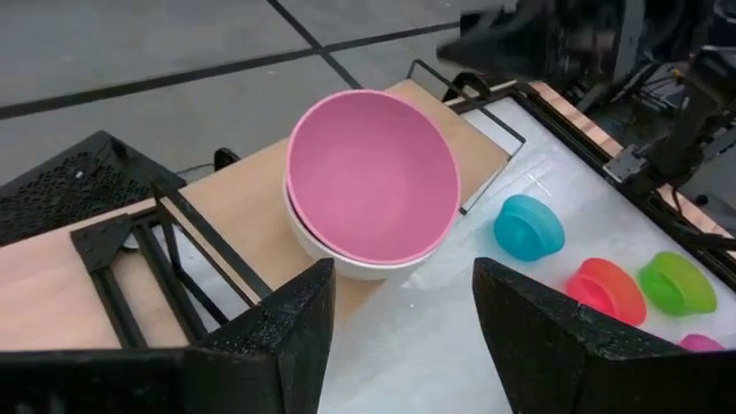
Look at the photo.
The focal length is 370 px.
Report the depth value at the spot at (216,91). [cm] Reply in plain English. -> I'd estimate 177.7 centimetres.
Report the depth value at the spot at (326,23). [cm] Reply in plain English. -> I'd estimate 233.0 centimetres.
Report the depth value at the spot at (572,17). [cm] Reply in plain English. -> I'd estimate 26.6 centimetres.
